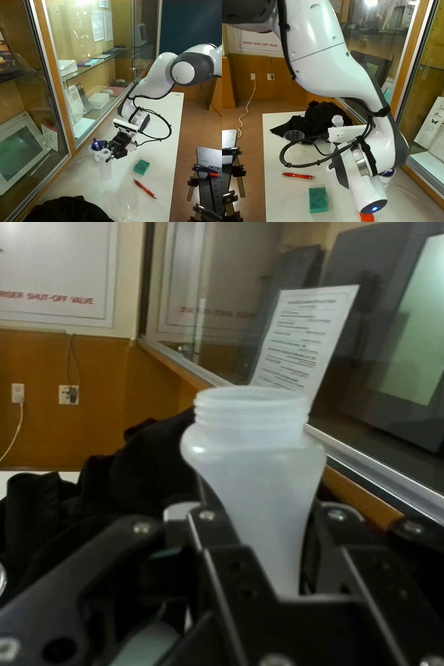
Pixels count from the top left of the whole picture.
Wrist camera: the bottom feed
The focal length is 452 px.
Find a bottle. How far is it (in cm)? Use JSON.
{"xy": [264, 487], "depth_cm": 15.1}
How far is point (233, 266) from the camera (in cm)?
149.7
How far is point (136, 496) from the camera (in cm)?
45.2
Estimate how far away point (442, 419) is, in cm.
58.5
